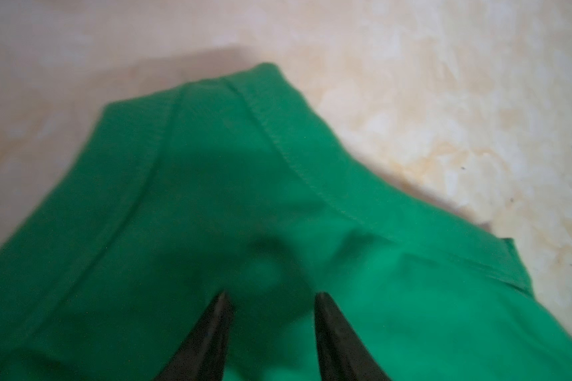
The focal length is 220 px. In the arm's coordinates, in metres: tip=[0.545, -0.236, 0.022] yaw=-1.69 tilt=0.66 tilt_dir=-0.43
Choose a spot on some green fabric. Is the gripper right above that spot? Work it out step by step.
Green fabric: at (214, 191)
Going straight down, the gripper lands at: (264, 302)
Error right in the picture ≈ -0.024 m
Error up in the picture ≈ 0.046 m
Picture right, in the arm's axes = (cos(yaw), sin(yaw)) = (cos(-1.69), sin(-1.69)) = (-0.119, -0.993)
Picture up, in the arm's axes = (-sin(yaw), cos(yaw)) = (0.993, -0.119)
Move = error right × picture right + error up × picture up = -0.024 × (-0.119, -0.993) + 0.046 × (0.993, -0.119) = (0.049, 0.018) m
Goal = tip + move = (0.545, -0.236) + (0.049, 0.018) = (0.594, -0.218) m
Distance to move = √(0.049² + 0.018²) = 0.052 m
Lined up (within 0.02 m)? 0.052 ≥ 0.02, so no
